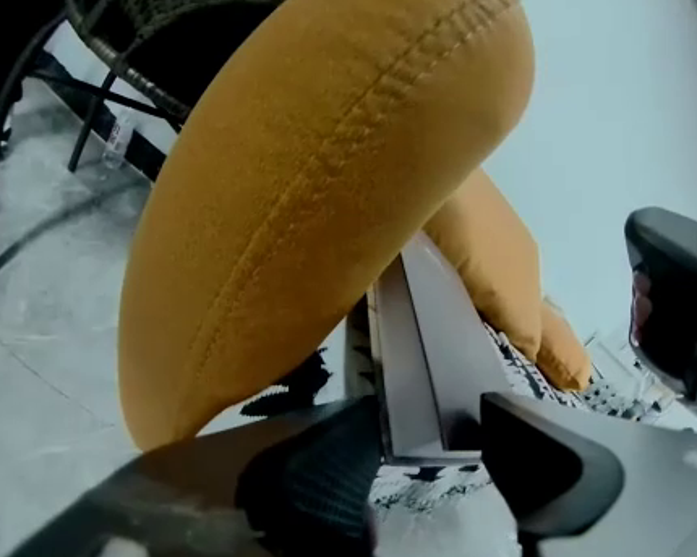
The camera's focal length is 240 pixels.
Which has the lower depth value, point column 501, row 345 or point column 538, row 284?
Point column 501, row 345

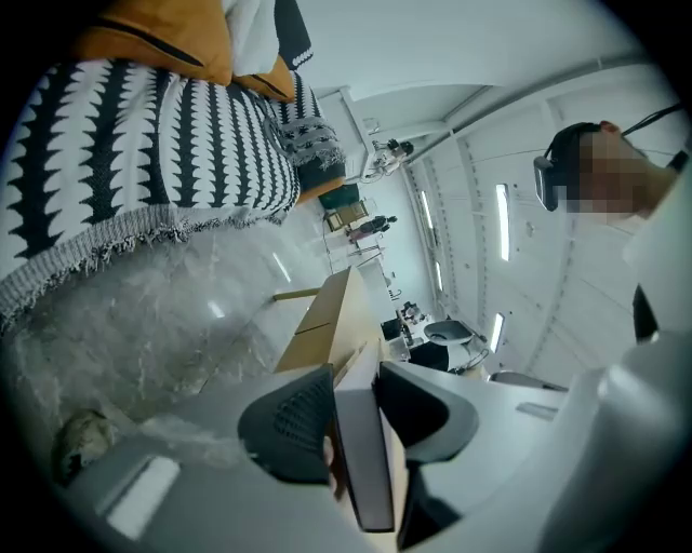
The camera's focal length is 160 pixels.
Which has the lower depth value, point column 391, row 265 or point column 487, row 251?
Point column 487, row 251

